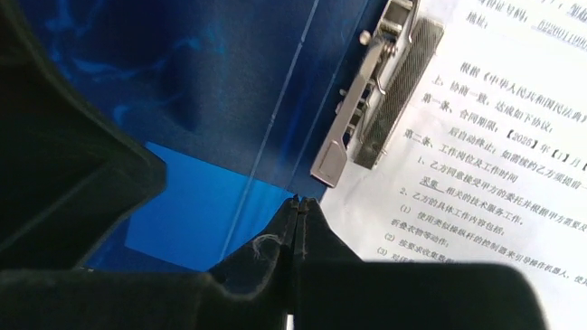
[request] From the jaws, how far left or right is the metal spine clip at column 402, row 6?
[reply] Should be 4.1 centimeters to the right.
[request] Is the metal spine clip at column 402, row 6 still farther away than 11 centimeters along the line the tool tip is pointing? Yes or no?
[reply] no
